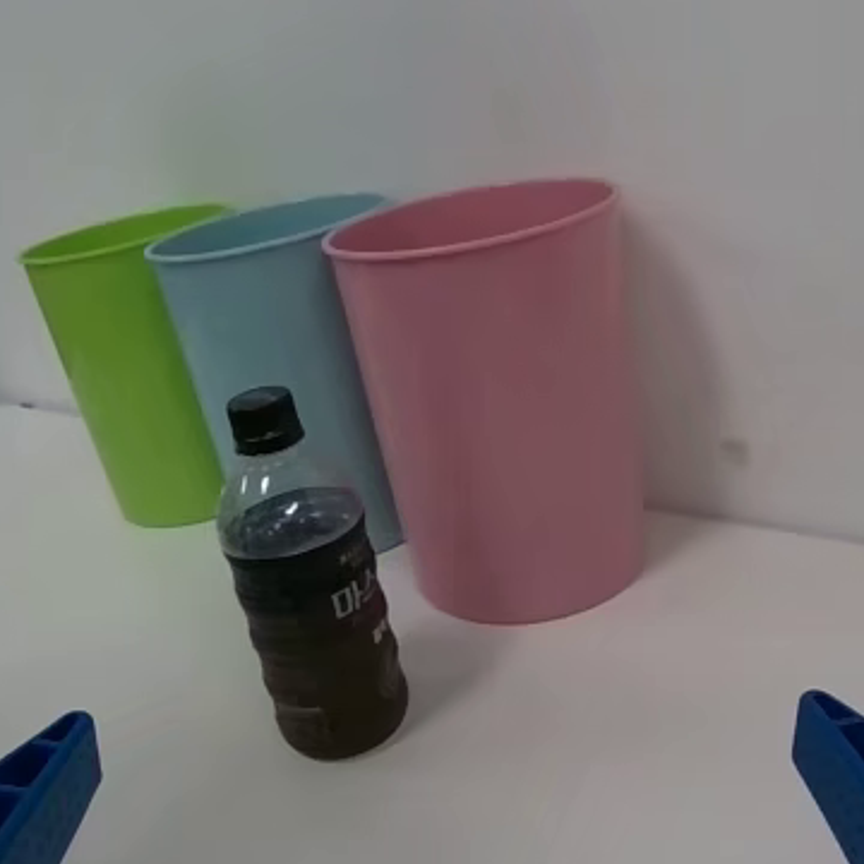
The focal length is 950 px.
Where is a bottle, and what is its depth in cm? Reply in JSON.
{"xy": [301, 560], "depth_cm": 41.7}
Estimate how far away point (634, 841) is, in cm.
38.8
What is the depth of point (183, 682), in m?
0.552
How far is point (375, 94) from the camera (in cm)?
63.1
